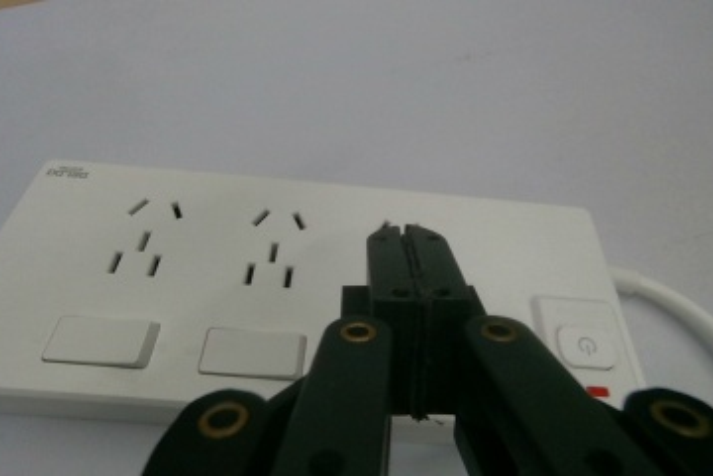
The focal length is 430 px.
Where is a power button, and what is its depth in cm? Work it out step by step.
Location: (587, 350)
Edge pixels: (558, 345), (615, 350)
Apparent size = √((615 − 558)² + (350 − 345)²) = 57 px
Real size ≈ 1.8 cm
Depth = focal length × real size / apparent size = 430 × 1.8 / 57 = 13.6 cm
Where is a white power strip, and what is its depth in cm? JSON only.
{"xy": [149, 294], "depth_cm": 13.3}
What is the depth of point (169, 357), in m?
0.123
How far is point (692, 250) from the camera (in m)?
0.190
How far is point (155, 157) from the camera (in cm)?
19.7
